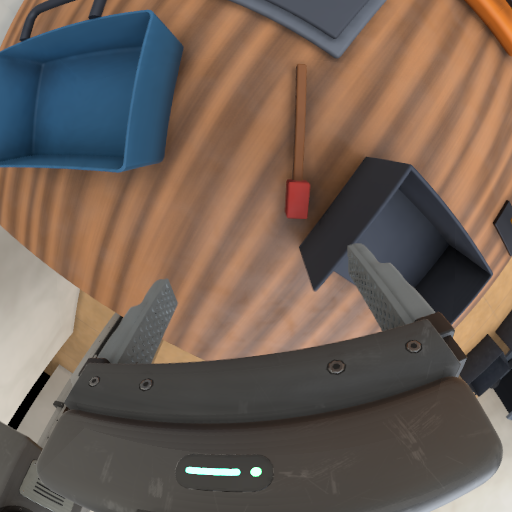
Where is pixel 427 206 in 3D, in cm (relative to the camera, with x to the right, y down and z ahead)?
(17.4, -5.0, 21.4)

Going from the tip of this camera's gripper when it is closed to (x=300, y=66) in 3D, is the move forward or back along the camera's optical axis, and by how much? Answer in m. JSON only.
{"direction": "forward", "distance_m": 0.050}

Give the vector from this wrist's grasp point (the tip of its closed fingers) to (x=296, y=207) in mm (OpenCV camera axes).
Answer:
(40, -62, 99)

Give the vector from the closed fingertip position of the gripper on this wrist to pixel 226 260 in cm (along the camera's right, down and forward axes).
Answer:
(-3.6, -0.7, 15.2)

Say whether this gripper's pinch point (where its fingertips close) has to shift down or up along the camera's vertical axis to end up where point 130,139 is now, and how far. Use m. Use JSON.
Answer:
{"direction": "up", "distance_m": 0.103}

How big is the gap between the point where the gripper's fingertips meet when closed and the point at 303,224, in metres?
0.15

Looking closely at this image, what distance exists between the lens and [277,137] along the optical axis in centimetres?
24.4

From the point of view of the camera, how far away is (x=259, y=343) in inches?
14.19

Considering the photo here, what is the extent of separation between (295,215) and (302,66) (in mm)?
157

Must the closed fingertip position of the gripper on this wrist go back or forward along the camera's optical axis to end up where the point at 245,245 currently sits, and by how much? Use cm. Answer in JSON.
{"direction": "forward", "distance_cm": 14.4}

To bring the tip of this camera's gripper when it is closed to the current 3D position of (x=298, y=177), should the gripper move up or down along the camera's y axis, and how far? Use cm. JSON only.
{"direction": "up", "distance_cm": 9.4}

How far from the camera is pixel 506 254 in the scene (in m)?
0.29

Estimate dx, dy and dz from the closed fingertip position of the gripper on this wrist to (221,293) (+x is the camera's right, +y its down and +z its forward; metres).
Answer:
(-0.046, 0.036, 0.172)

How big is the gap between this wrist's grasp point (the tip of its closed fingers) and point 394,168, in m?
0.14

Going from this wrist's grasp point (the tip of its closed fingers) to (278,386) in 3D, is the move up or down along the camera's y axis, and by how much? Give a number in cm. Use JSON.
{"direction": "down", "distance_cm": 1.7}

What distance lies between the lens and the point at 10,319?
2.184ft

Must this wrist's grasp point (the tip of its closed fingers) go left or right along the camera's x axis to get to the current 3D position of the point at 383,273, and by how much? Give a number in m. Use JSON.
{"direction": "right", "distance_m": 0.057}

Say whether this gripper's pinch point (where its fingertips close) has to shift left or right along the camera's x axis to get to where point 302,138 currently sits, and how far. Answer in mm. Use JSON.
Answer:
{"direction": "right", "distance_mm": 46}
